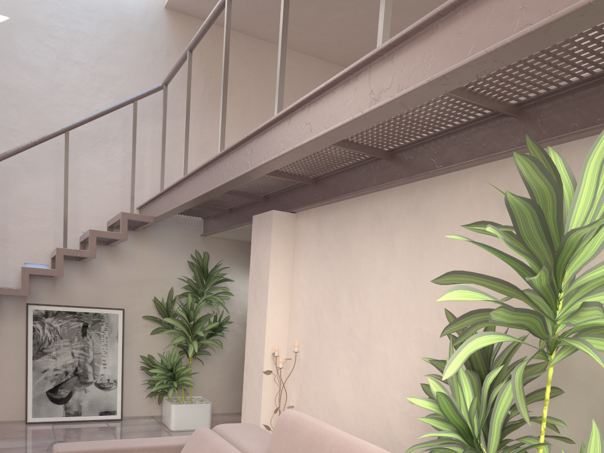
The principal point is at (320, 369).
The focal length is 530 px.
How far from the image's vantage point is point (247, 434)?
2.63 m

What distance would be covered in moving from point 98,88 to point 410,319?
14.5ft

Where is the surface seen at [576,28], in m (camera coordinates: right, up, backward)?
(0.59, 0.78, -1.22)

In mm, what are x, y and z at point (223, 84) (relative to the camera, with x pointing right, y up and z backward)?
(-592, 1751, -3287)

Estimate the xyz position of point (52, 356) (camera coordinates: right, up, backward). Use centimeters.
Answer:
(-265, 13, -529)

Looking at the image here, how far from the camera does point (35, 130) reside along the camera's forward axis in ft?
16.7

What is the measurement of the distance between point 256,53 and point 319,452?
18.8 feet

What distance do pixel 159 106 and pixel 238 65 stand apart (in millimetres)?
1035

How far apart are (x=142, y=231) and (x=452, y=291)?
5.01 m

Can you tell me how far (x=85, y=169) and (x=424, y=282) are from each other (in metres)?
4.18

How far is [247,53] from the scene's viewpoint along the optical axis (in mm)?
5938

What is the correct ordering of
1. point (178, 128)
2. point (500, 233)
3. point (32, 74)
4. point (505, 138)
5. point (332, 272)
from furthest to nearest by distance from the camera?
point (178, 128)
point (32, 74)
point (332, 272)
point (505, 138)
point (500, 233)

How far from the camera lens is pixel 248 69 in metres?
5.97

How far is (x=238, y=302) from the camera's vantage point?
6284 mm

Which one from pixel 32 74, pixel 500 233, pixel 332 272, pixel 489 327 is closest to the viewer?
pixel 500 233

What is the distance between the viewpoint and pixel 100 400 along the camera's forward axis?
18.1ft

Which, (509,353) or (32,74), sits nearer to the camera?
(509,353)

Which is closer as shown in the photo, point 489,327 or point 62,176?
point 489,327

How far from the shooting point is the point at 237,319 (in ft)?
20.7

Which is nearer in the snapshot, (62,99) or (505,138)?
(505,138)

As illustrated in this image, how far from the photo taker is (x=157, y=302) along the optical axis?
555 centimetres

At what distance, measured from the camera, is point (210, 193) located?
3474 millimetres

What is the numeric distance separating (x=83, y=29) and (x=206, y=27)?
2365mm
